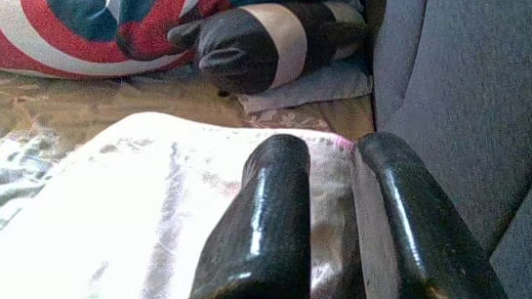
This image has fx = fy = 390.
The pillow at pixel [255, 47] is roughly five inches across.
